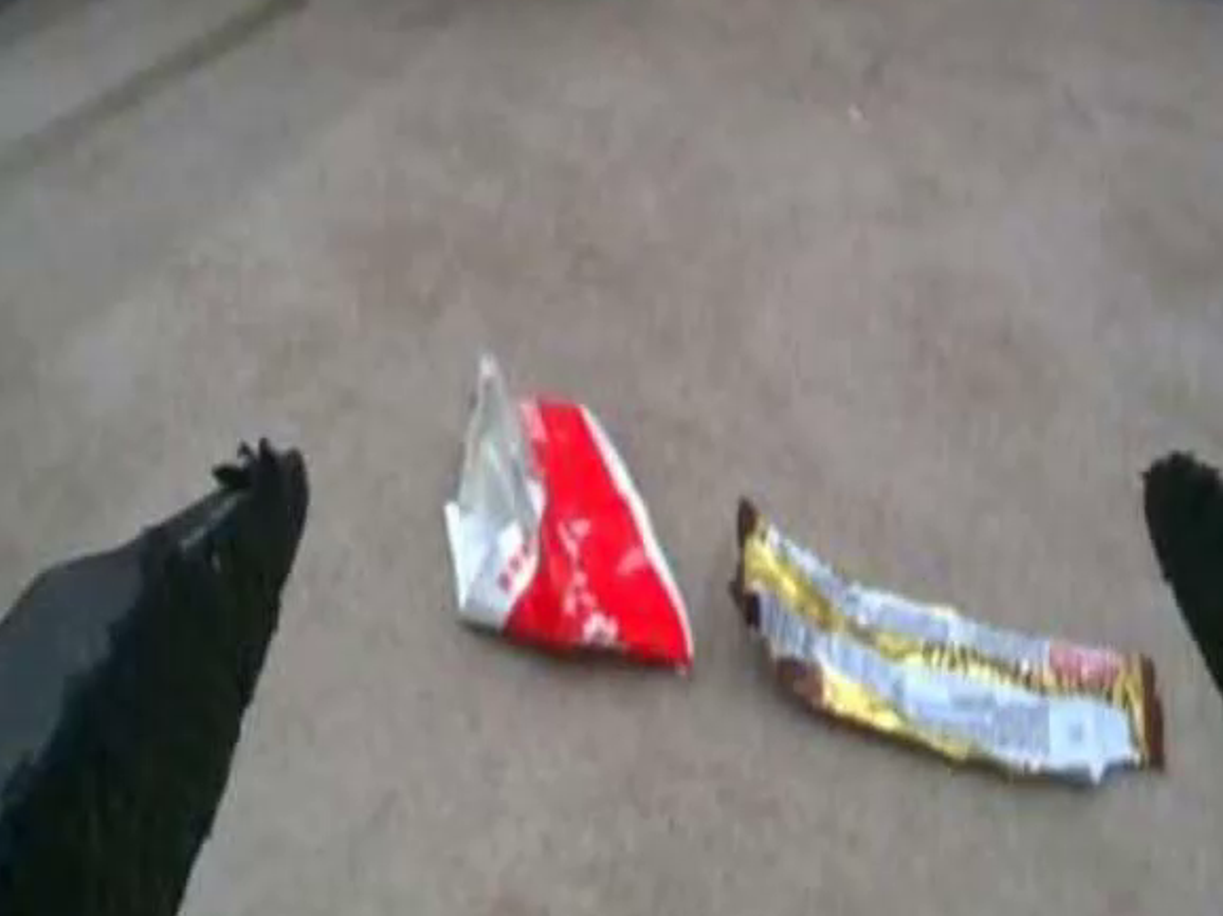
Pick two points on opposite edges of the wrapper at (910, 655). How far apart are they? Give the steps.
Physical size ≈ 19.5 cm
Opposite edges: (735, 587), (1162, 755)
Size in the image = √((1162 − 735)² + (755 − 587)²) = 459 px
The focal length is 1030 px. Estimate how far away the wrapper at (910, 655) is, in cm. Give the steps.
Distance from the camera = focal length × physical size ÷ size in the image = 1030 × 19.5 ÷ 459 = 43.8 cm
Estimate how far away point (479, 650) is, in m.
0.474
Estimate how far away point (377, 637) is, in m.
0.475
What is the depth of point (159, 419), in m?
0.570
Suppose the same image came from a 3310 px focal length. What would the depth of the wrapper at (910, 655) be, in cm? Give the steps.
Distance from the camera = focal length × physical size ÷ size in the image = 3310 × 19.5 ÷ 459 = 140.6 cm
